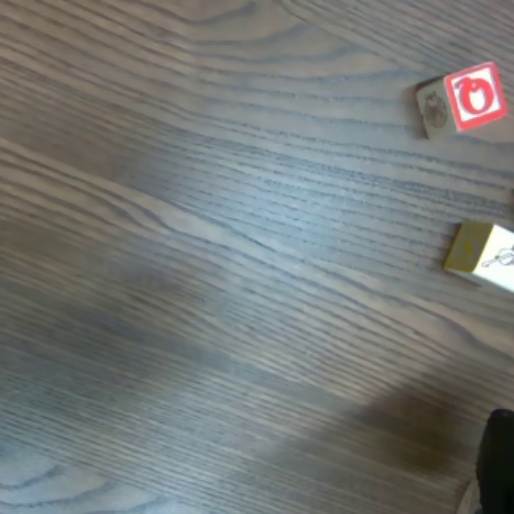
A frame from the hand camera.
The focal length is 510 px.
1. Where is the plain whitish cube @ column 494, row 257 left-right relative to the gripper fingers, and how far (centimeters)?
Best guess: 16 centimeters right.
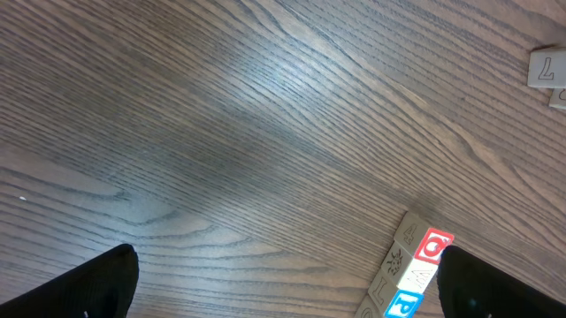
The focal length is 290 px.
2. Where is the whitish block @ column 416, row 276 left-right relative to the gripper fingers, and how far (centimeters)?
Best guess: 11 centimeters right.
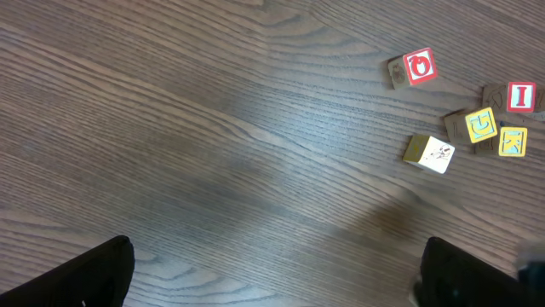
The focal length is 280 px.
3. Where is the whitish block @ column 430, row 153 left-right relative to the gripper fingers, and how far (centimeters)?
Best guess: 16 centimeters right.
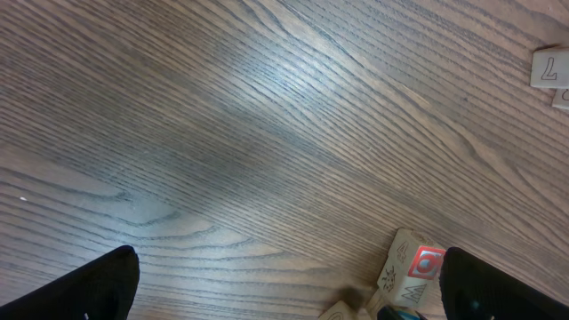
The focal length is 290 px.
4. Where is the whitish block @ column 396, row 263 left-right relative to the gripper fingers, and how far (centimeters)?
Best guess: 10 centimeters right.
